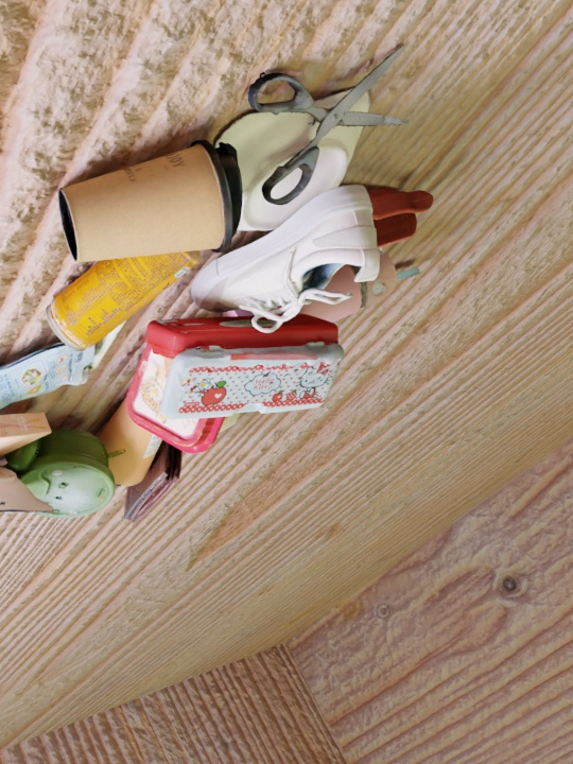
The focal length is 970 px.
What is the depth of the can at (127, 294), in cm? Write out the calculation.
Edge pixels: (71, 348), (195, 252)
Physical size across the view ≈ 14.2 cm
Apparent size = √((195 - 71)² + (348 - 252)²) = 157 px
Depth = focal length · physical size / apparent size = 970 · 14.2 / 157 = 87.7 cm
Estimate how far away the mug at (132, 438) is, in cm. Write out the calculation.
Edge pixels: (106, 423), (147, 472)
Physical size across the view ≈ 7.8 cm
Apparent size = √((147 - 106)² + (472 - 423)²) = 64 px
Depth = focal length · physical size / apparent size = 970 · 7.8 / 64 = 118.2 cm
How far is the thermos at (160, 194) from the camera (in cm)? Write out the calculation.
Edge pixels: (59, 207), (240, 190)
Physical size across the view ≈ 14.7 cm
Apparent size = √((240 - 59)² + (207 - 190)²) = 182 px
Depth = focal length · physical size / apparent size = 970 · 14.7 / 182 = 78.3 cm
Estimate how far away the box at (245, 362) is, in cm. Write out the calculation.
Edge pixels: (161, 367), (344, 353)
Physical size across the view ≈ 18.7 cm
Apparent size = √((344 - 161)² + (367 - 353)²) = 184 px
Depth = focal length · physical size / apparent size = 970 · 18.7 / 184 = 98.6 cm
